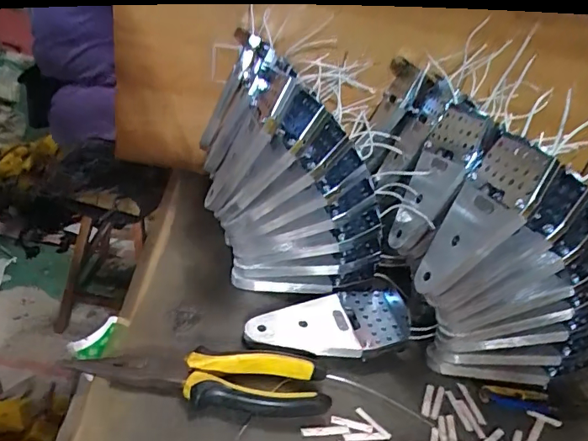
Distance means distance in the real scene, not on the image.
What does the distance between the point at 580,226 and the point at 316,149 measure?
0.647ft

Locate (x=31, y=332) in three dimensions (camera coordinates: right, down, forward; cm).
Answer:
(-70.5, 29.9, 123.7)

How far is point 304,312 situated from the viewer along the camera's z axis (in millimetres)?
422

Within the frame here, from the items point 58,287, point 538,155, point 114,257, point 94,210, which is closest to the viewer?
point 538,155

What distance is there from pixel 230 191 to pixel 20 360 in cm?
103.2

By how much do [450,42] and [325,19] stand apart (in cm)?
32.0

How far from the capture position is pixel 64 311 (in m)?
1.35

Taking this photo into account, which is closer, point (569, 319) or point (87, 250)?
point (569, 319)

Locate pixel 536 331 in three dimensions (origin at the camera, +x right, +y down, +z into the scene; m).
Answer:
(0.191, 0.088, 0.388)

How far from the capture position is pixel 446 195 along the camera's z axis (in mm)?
412

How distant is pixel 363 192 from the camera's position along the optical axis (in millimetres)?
416

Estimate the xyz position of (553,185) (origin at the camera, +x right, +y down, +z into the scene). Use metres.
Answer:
(0.180, -0.024, 0.341)

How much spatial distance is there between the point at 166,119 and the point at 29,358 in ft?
2.95

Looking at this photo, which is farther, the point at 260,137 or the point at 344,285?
the point at 344,285

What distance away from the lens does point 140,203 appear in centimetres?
98.0

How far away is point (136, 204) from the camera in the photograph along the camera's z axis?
0.99 meters

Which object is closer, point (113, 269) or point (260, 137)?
point (260, 137)

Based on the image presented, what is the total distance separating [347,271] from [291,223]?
0.08 metres

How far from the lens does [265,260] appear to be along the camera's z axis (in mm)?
441

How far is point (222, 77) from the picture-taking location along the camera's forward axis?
504 mm

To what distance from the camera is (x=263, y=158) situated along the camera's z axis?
39.3 cm

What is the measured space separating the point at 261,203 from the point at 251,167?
33 mm

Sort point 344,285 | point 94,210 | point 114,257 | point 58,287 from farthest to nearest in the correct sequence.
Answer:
point 114,257, point 58,287, point 94,210, point 344,285
